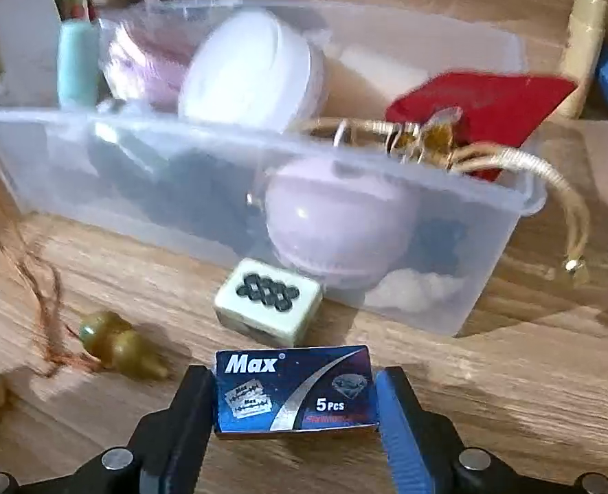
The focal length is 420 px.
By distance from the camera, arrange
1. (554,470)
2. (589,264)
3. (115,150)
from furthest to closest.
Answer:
1. (589,264)
2. (115,150)
3. (554,470)

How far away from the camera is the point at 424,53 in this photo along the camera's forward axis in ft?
0.73

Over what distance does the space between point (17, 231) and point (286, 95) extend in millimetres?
182

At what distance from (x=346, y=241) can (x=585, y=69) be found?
252 millimetres

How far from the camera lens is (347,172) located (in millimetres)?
115

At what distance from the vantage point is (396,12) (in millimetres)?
212

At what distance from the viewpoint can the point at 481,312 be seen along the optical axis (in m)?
0.16

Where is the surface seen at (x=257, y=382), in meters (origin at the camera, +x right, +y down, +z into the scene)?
(-0.013, 0.039, 0.118)

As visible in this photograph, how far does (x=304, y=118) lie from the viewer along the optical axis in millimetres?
153

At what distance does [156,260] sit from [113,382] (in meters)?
0.06

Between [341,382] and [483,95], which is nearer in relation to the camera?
[341,382]

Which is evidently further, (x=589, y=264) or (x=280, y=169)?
(x=589, y=264)

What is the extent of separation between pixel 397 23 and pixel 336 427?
0.21 m

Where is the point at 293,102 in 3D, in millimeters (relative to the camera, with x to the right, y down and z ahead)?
(-4, -53, 150)

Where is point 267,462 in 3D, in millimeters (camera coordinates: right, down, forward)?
(-12, 70, 126)

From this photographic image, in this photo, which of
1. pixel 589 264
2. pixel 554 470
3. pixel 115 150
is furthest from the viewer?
pixel 589 264

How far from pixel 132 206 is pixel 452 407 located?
0.15 m

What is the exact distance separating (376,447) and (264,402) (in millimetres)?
44

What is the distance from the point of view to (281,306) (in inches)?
5.90

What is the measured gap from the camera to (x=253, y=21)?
0.16 m

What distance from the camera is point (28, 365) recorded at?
15.1cm

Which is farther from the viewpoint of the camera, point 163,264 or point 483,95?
point 163,264

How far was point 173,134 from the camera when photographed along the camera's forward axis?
0.13 metres
